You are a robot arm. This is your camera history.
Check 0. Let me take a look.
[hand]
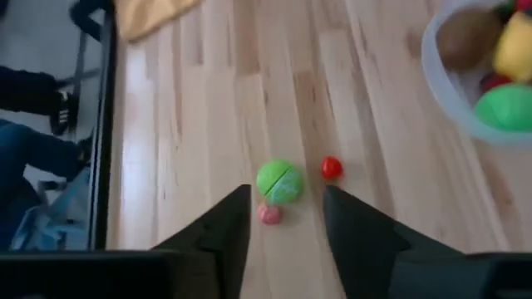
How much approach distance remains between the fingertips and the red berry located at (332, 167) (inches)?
approx. 6.9 inches

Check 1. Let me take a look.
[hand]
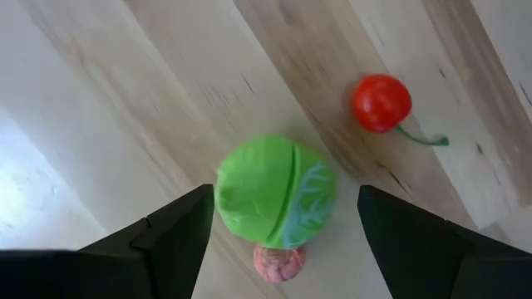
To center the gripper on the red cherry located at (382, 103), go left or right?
right

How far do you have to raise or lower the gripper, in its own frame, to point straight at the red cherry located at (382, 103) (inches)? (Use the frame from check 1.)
1.4 inches up

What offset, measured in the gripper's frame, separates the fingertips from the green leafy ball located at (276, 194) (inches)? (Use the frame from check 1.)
0.3 inches to the left, 0.2 inches up, 0.3 inches back

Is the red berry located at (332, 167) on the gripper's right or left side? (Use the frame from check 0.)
right

